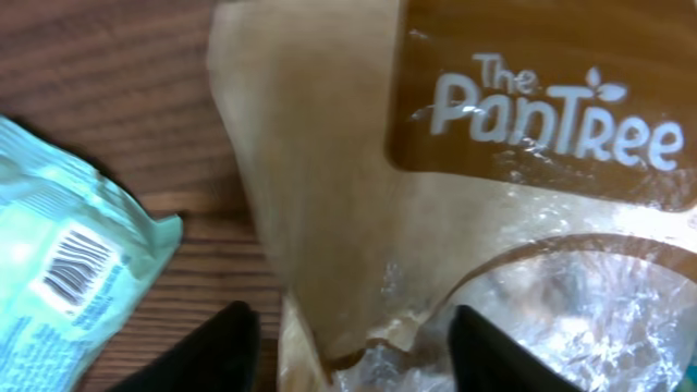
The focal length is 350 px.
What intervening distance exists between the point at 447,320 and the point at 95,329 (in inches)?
4.30

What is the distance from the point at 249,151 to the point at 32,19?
2.87 inches

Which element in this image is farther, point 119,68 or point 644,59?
point 119,68

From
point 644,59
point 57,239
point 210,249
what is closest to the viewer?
point 644,59

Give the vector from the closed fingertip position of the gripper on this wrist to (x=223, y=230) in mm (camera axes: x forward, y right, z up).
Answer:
(24, -41, 22)

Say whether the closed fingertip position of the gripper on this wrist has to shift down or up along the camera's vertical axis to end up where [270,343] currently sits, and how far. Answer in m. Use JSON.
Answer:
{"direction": "down", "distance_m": 0.021}

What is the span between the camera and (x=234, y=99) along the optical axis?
10.2 centimetres

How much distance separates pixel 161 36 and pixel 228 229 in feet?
0.20

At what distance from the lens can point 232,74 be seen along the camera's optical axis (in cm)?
10.0

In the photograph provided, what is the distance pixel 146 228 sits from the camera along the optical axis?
0.12m

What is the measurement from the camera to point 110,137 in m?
0.11

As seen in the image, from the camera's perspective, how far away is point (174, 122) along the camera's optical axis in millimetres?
109

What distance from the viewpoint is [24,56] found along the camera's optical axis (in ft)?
0.34

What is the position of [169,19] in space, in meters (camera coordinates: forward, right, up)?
(0.100, -0.051, 0.051)

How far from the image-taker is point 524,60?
0.262 feet

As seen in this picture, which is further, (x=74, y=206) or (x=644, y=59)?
(x=74, y=206)

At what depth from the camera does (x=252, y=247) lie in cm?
12.1

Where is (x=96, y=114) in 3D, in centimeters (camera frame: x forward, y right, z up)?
(10.9, -7.9, 2.6)

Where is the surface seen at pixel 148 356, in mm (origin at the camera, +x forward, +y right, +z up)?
(138, -79, -63)

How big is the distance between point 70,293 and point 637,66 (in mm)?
163

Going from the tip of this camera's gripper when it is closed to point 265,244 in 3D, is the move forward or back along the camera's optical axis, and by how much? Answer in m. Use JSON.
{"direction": "forward", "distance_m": 0.023}

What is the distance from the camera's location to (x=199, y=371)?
2.54 inches

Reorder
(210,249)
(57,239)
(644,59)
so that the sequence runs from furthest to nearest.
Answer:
1. (210,249)
2. (57,239)
3. (644,59)

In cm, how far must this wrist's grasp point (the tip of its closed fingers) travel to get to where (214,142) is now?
6.7

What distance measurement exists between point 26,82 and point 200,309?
3.59 inches

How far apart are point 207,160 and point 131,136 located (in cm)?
2.5
